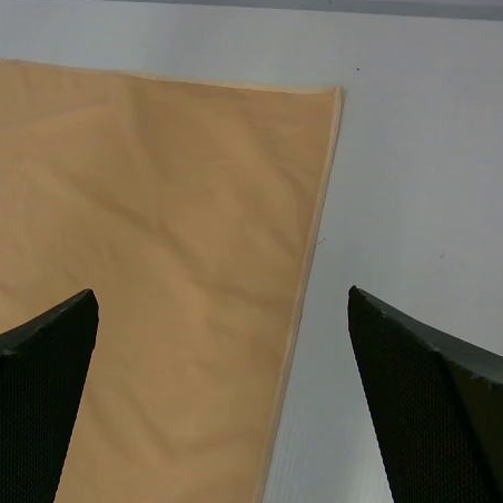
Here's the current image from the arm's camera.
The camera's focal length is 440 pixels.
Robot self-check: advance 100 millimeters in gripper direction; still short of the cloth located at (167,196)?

yes

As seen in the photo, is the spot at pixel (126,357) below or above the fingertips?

The spot at pixel (126,357) appears below the fingertips in the photo.

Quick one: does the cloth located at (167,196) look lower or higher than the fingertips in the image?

In the image, the cloth located at (167,196) appears higher than the fingertips.

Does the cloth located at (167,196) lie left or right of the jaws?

I'm going with left.

